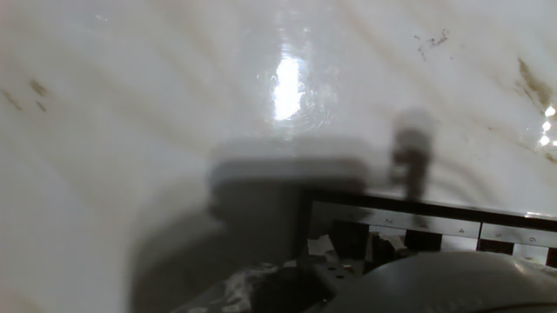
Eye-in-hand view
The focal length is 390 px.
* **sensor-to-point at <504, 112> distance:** 25.1cm
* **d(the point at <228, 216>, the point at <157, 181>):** 4.8cm
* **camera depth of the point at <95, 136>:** 23.7cm
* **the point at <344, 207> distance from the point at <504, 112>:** 12.0cm
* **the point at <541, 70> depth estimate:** 25.0cm
